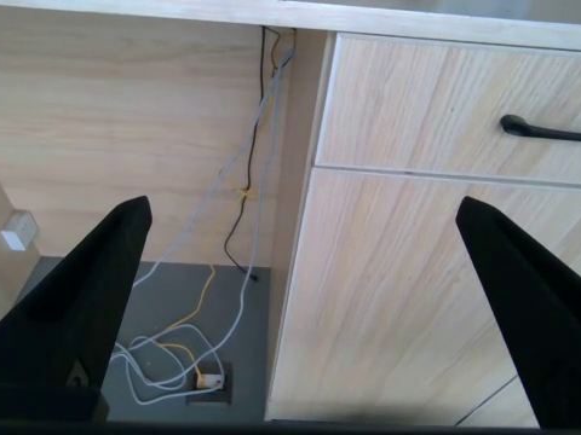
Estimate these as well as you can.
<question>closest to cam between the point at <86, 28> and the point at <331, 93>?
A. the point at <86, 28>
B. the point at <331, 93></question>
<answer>B.</answer>
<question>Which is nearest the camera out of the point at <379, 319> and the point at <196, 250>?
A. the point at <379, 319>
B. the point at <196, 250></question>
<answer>A.</answer>
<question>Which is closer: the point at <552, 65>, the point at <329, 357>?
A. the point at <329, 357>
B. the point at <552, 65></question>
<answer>B.</answer>
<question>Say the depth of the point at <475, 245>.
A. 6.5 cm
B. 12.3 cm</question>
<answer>B.</answer>
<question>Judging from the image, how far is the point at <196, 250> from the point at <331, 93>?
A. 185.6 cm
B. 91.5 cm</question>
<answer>B.</answer>
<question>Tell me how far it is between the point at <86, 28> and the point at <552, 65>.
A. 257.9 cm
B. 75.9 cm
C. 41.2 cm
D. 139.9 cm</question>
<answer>B.</answer>
